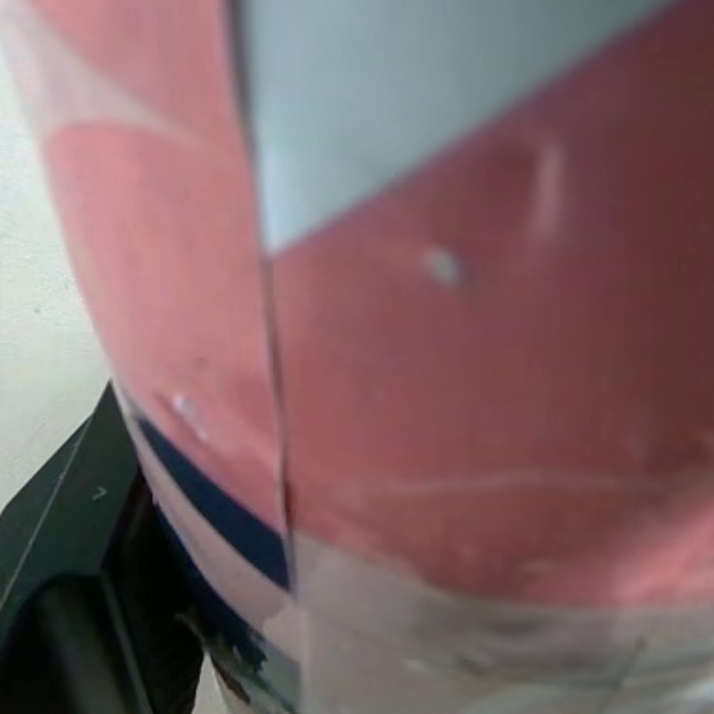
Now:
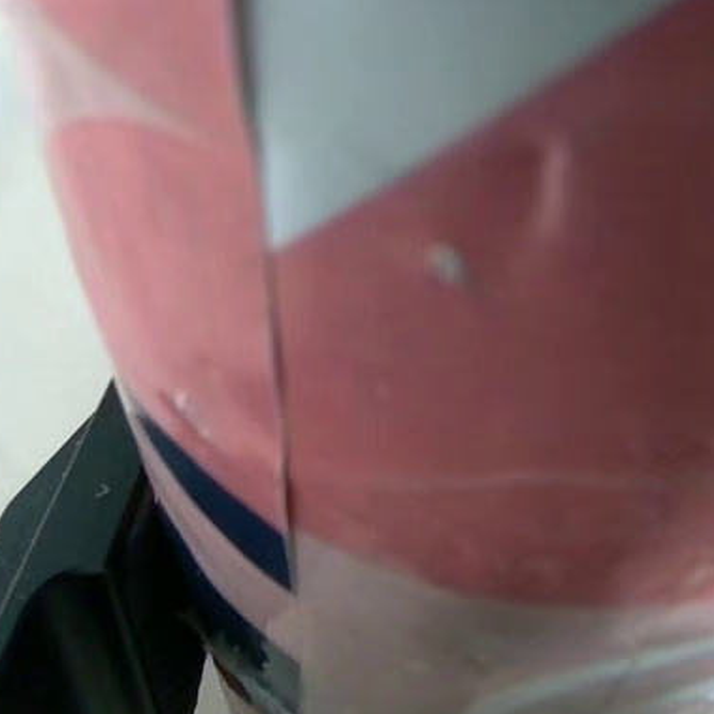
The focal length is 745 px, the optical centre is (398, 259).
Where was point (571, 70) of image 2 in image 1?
moved
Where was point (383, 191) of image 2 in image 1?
moved
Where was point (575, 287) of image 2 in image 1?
moved
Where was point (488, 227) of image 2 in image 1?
moved
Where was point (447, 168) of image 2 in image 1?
moved
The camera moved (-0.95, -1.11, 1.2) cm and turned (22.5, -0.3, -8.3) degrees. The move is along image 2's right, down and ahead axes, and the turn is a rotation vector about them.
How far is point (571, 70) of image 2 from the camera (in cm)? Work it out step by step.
Match in image 1: it moved, so can't triangulate
Estimated depth ≈ 4.1 cm
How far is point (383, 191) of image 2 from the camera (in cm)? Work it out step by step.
Match in image 1: it moved, so can't triangulate
Estimated depth ≈ 4.2 cm
